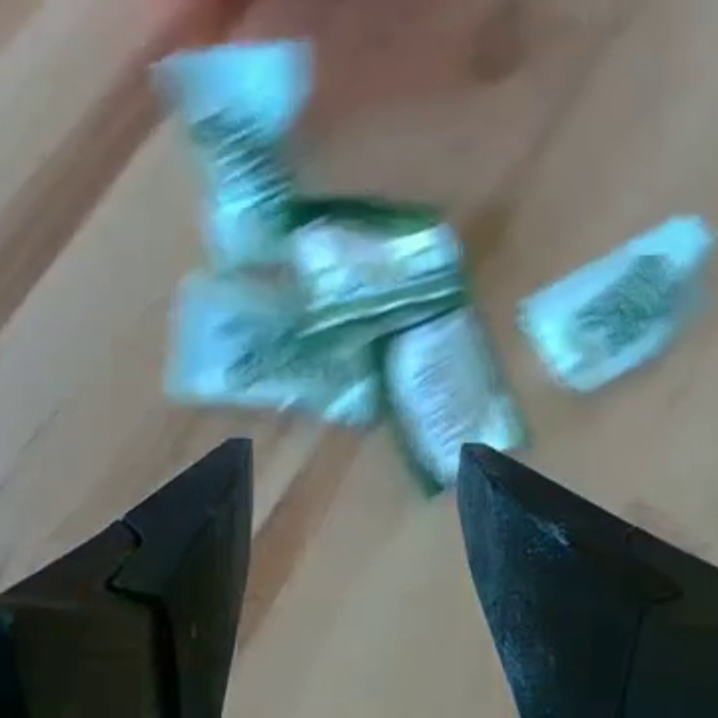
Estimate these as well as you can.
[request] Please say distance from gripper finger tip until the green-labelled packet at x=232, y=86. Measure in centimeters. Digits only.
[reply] 11.7
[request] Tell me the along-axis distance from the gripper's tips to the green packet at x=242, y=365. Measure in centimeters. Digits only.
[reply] 7.1
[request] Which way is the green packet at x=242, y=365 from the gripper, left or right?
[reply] left
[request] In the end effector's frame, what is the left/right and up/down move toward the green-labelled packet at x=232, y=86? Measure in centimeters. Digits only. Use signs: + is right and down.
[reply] (-3.0, -6.7)
